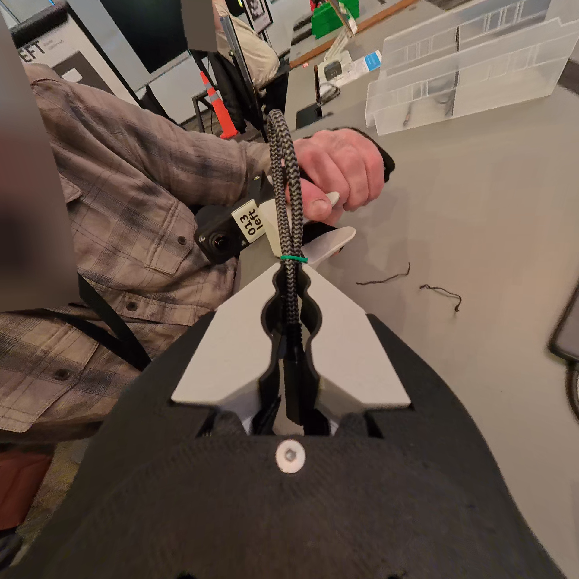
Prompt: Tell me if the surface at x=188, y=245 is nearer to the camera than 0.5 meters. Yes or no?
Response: Yes.

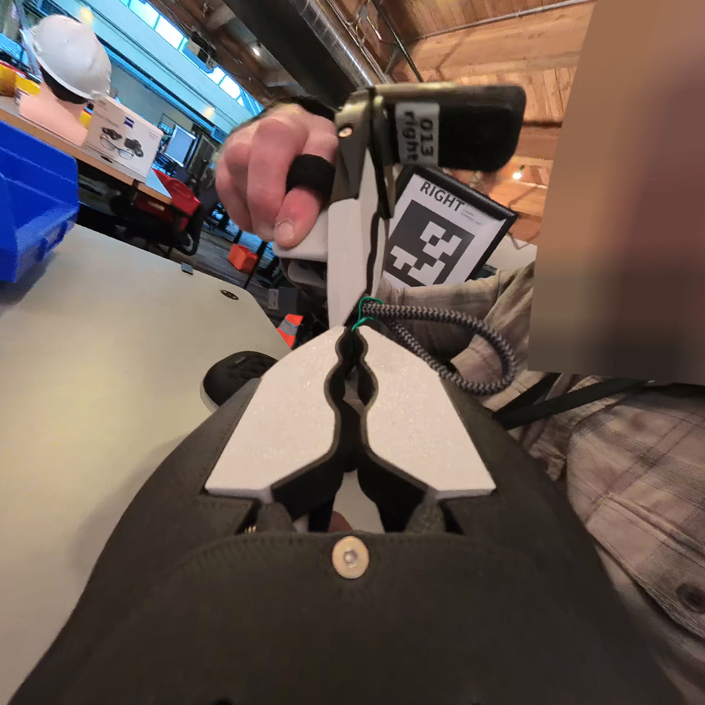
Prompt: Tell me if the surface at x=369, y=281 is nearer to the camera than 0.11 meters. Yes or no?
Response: No.

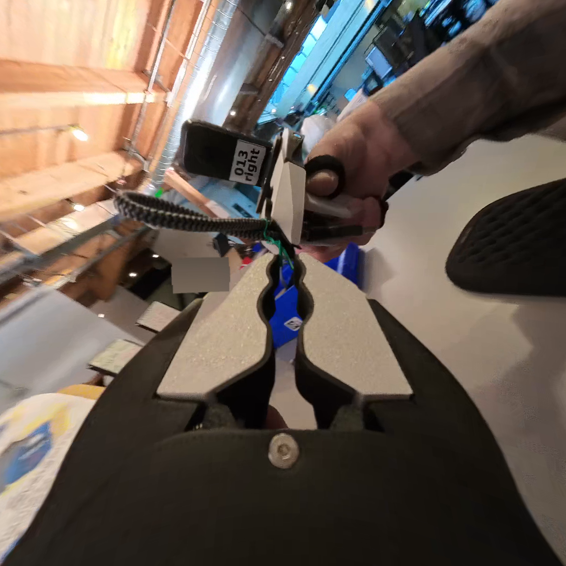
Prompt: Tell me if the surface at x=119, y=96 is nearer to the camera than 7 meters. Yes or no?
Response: Yes.

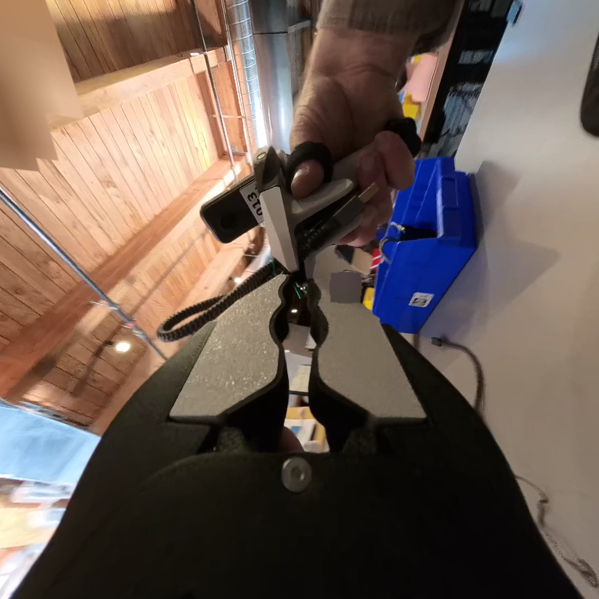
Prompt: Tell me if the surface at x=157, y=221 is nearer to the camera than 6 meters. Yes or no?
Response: Yes.

